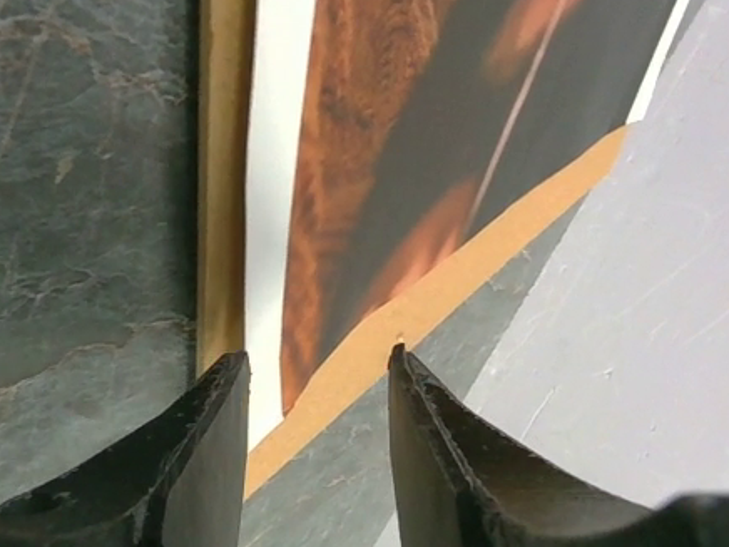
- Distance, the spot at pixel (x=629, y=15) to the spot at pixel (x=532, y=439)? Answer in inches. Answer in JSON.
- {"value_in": 10.3}
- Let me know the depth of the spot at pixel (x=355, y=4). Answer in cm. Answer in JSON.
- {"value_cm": 13.8}
